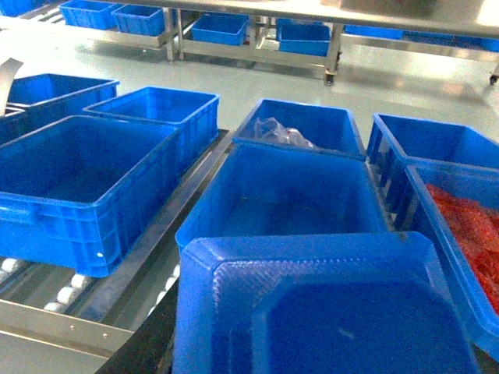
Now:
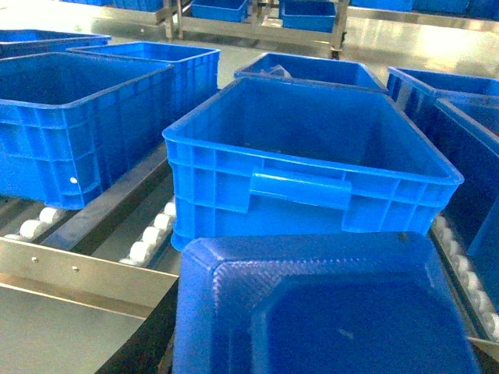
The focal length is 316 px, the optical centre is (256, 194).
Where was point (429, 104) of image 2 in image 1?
[401, 166]
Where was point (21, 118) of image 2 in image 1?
[61, 212]
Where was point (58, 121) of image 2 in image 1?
[90, 216]
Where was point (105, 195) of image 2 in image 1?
[125, 263]
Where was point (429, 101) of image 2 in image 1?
[402, 165]
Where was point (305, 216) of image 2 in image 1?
hidden
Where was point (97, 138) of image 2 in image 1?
[118, 217]
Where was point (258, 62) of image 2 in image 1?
[254, 113]
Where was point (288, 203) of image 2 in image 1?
hidden
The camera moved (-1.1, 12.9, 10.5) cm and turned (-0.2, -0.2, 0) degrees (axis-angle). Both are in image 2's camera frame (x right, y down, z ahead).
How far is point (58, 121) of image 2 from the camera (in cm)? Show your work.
Same point in image 1: (90, 216)
Lens distortion: small
With the camera's turn undone = (90, 216) rotated by (0.2, 0.2, 0) degrees = (91, 215)
Disparity in y = 215 - 121 = 94 px
Pixels from centre = 215 - 194 = 21 px
Depth = (focal length · move down - pixels from centre · move ahead) / disparity = (316 · 12.9 - 21 · 10.5) / 94 = (4076.4 - 220.5) / 94 = 3855.9 / 94 = 41.0 cm
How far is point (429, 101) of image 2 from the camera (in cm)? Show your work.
Same point in image 1: (402, 165)
Lens distortion: small
With the camera's turn undone = (402, 165) rotated by (0.2, 0.2, 0) degrees = (403, 164)
Disparity in y = 164 - 101 = 63 px
Pixels from centre = 164 - 194 = -30 px
Depth = (focal length · move down - pixels from centre · move ahead) / disparity = (316 · 12.9 - (-30) · 10.5) / 63 = (4076.4 - (-315)) / 63 = 4391.4 / 63 = 69.7 cm
